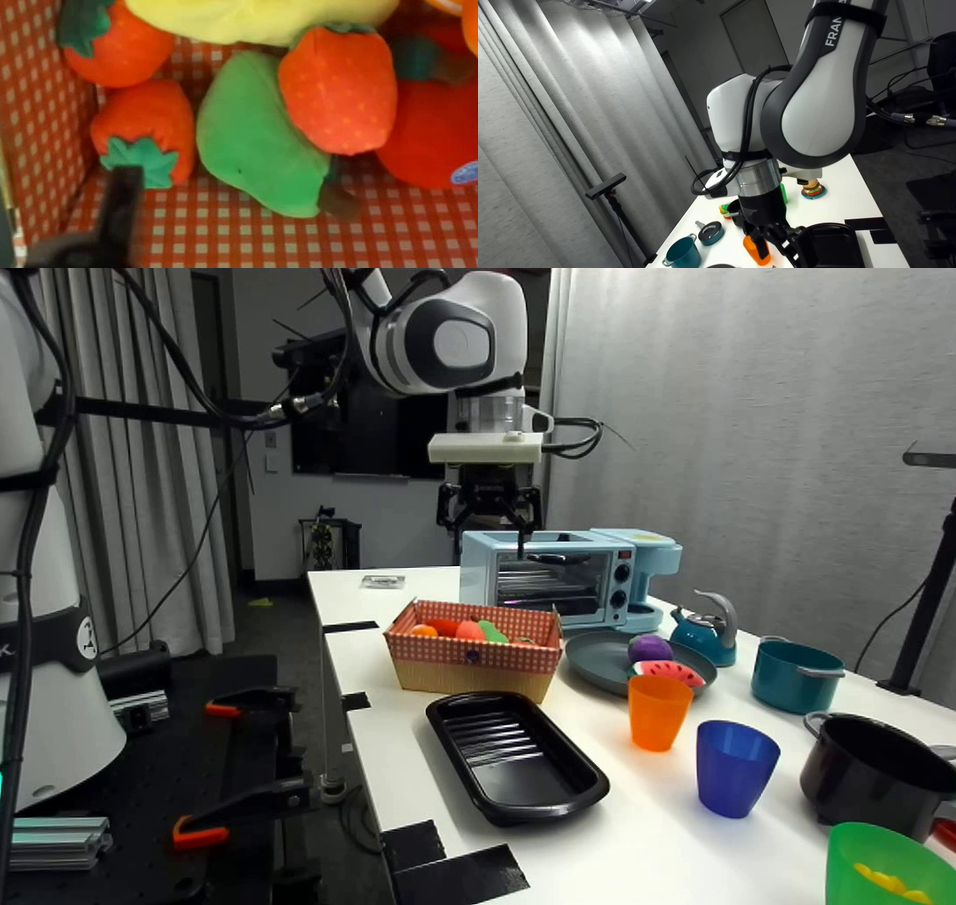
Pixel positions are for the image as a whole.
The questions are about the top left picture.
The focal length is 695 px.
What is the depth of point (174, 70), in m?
0.37
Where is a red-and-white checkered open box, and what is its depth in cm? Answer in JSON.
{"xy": [419, 255], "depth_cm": 31.8}
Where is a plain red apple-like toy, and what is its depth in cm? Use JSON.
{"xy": [462, 131], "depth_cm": 29.6}
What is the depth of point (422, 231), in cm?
32.7
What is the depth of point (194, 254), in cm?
32.6
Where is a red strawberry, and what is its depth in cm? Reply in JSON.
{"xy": [339, 90], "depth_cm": 28.4}
